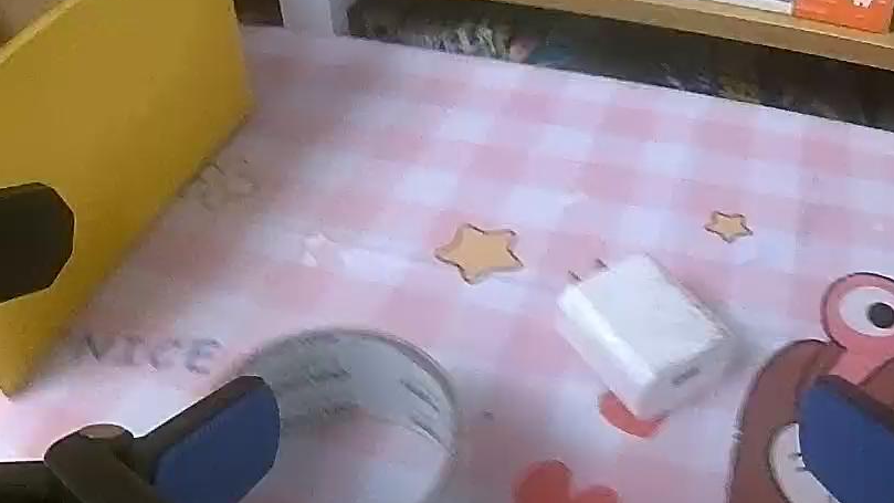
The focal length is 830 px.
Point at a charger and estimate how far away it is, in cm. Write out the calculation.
Pixel: (647, 337)
Opposite edges: (584, 278), (706, 395)
Size in the image = sqrt((706 - 584)**2 + (395 - 278)**2) = 169 px
Actual size ~ 6.2 cm
Depth = focal length * actual size / size in the image = 830 * 6.2 / 169 = 30.4 cm
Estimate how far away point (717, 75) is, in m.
0.564
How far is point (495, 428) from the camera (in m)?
0.279
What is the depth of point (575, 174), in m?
0.392
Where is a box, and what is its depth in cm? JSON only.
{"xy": [45, 115], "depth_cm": 28.0}
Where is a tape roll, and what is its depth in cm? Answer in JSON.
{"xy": [354, 436], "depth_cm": 27.4}
